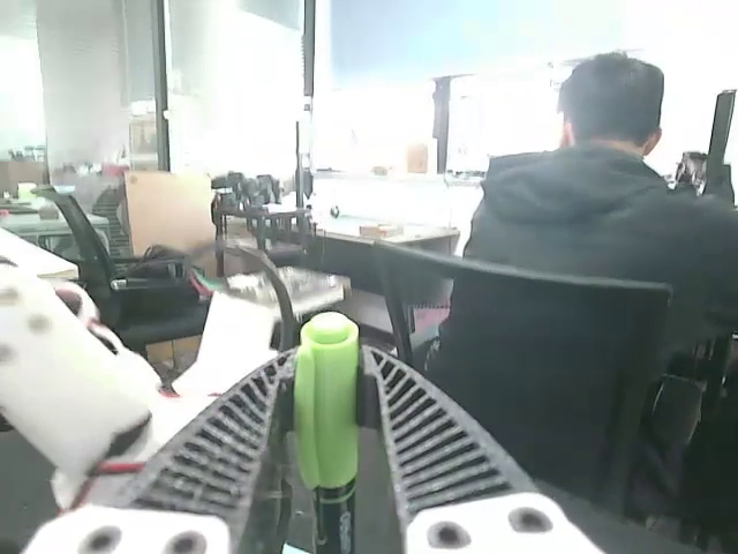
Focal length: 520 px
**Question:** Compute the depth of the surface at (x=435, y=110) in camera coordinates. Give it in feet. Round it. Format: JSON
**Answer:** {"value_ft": 9}

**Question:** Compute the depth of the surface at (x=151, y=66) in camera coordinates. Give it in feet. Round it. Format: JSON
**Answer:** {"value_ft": 9}

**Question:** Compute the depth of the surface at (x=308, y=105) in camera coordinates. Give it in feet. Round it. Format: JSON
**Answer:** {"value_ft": 10}

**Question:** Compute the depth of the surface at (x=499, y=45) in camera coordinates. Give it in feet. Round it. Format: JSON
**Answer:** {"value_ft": 8}

